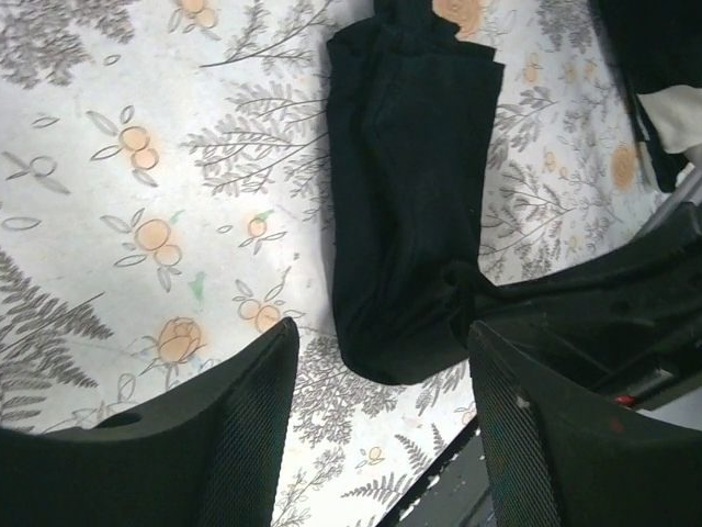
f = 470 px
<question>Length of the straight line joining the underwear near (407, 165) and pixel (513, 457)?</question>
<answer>~16.9 cm</answer>
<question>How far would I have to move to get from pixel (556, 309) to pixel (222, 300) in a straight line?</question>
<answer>Roughly 15.7 cm.</answer>
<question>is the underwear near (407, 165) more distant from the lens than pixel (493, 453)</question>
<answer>yes</answer>
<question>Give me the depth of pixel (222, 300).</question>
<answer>20.8 cm from the camera.</answer>
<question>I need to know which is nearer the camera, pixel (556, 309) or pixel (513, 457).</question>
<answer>Pixel (513, 457), it seems.</answer>
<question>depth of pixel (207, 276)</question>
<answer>Somewhere near 20.4 cm.</answer>
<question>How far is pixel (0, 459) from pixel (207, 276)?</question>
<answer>roughly 16.5 cm</answer>
